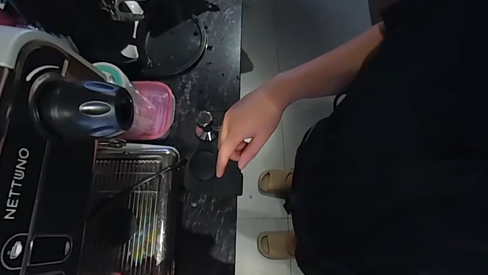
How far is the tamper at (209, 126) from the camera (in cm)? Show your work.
Opposite edges: (207, 111), (207, 141)
Actual span ≈ 7.0 cm
Apparent span = 141 - 111 = 30 px
Focal length ≈ 290 px
Distance = focal length · actual span / apparent span = 290 · 7.0 / 30 = 67.7 cm
